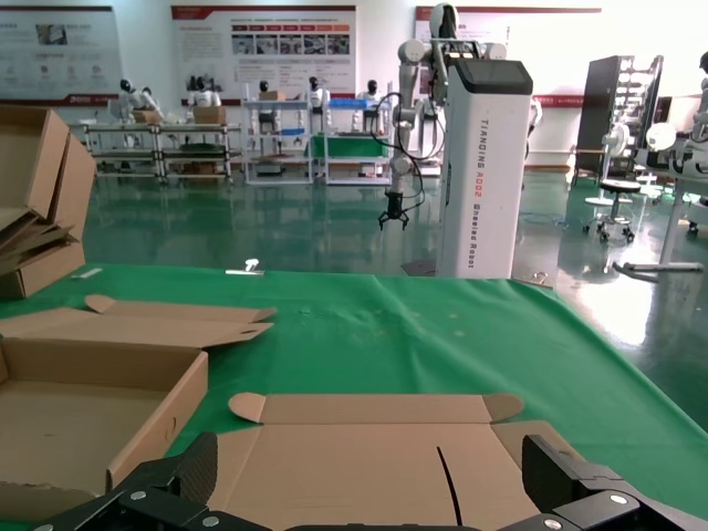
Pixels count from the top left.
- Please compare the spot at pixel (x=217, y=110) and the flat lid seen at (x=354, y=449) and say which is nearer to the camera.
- The flat lid seen at (x=354, y=449)
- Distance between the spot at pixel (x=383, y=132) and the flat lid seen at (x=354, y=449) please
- 4.89 m
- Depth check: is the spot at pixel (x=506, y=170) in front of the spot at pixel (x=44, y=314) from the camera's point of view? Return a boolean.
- False
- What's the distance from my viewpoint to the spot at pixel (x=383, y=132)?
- 4.97 m
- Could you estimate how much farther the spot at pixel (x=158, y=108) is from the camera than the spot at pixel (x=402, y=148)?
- 3.54 m
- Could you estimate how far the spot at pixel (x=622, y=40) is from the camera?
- 5.08 m
